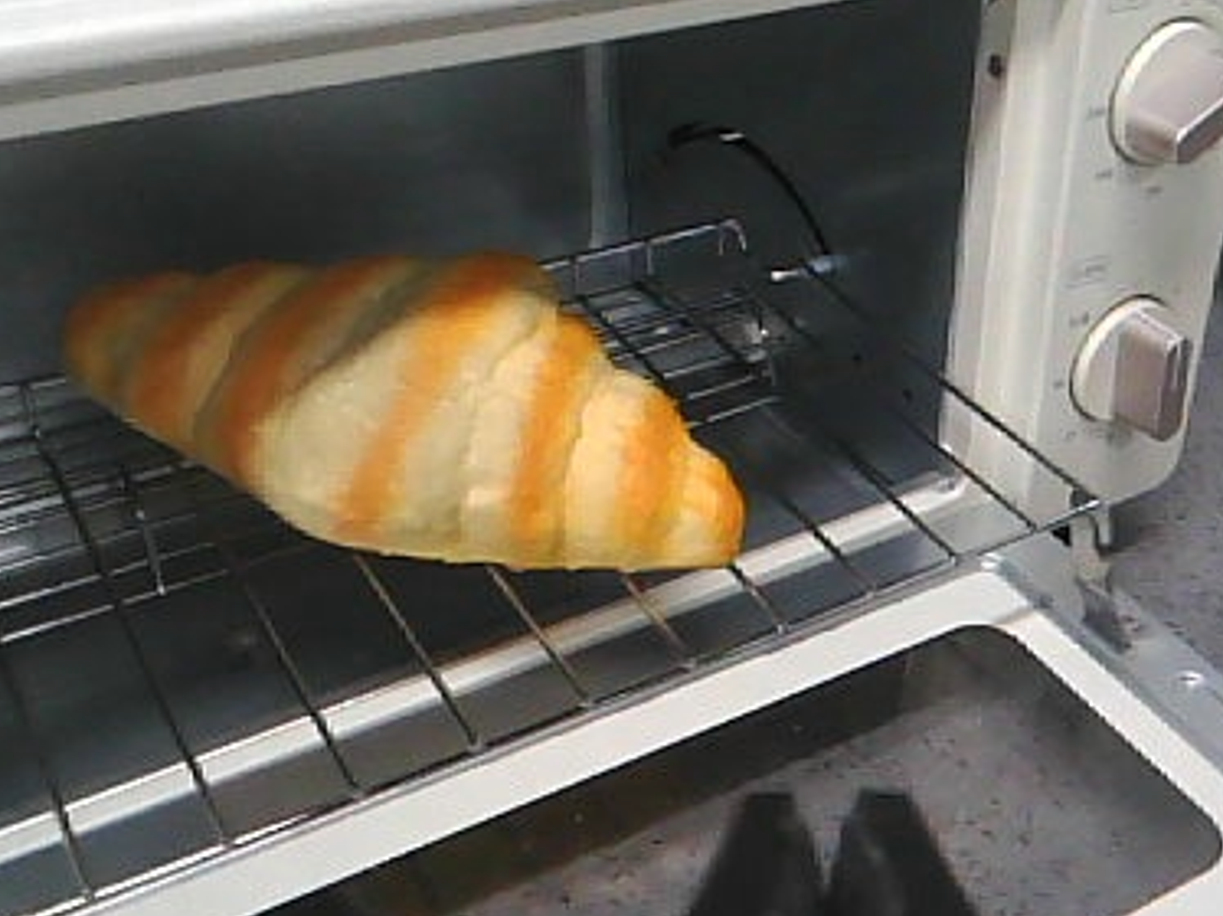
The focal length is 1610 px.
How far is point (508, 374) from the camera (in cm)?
33.7
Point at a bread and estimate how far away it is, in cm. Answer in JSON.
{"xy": [407, 404], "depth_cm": 33.1}
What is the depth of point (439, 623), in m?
0.402
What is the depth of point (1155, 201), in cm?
40.6
